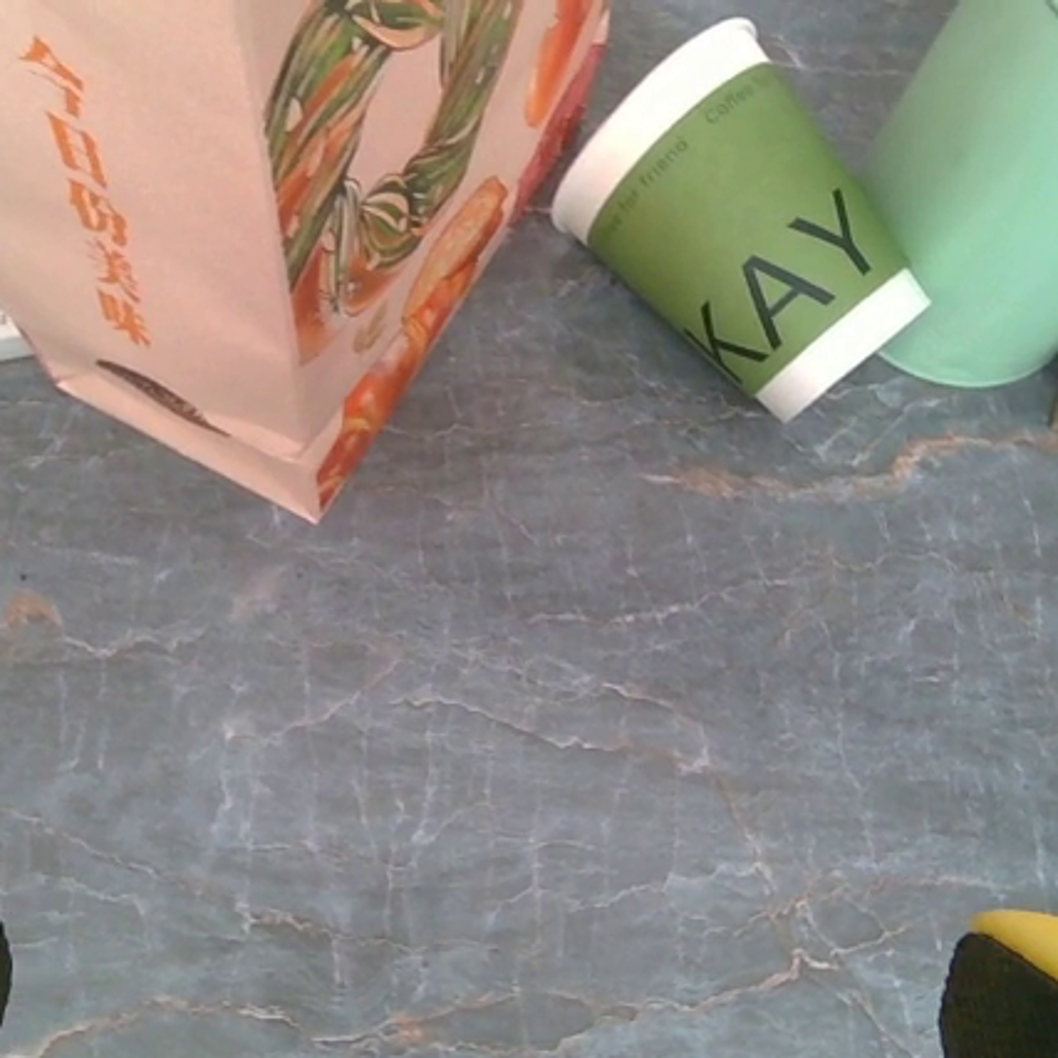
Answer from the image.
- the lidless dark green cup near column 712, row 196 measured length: 0.11 m.
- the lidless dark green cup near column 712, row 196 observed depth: 0.31 m.
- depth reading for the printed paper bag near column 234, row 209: 0.19 m.
